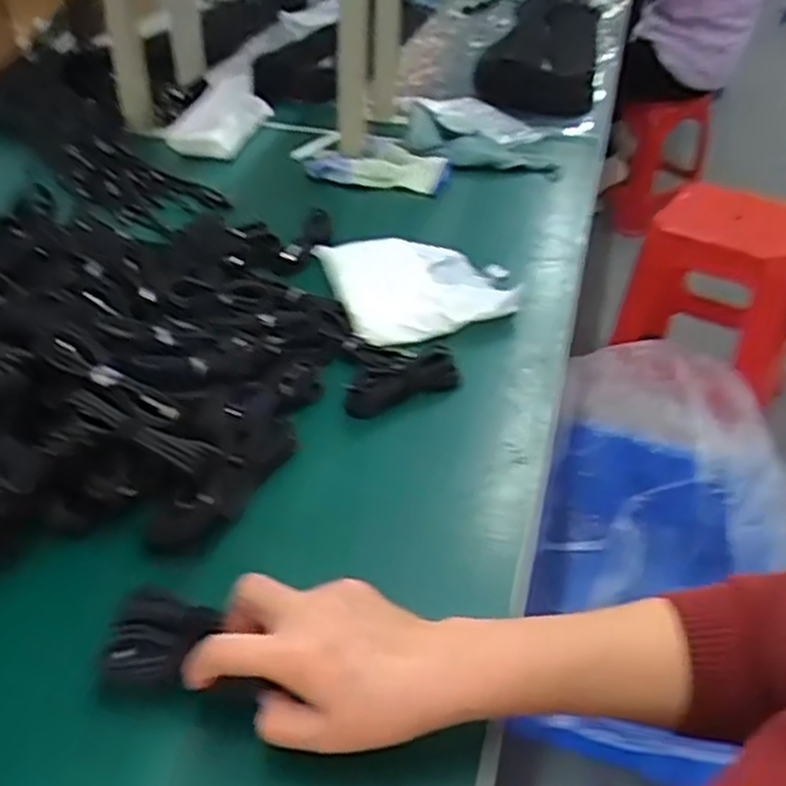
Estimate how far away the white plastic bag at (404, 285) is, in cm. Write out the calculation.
Endpoints: (343, 308), (521, 287)
True span ≈ 18.6 cm
Span in pixels = √((521 - 343)² + (308 - 287)²) = 179 px
Focal length ≈ 800 px
Distance = focal length · true span / span in pixels = 800 · 18.6 / 179 = 83.1 cm
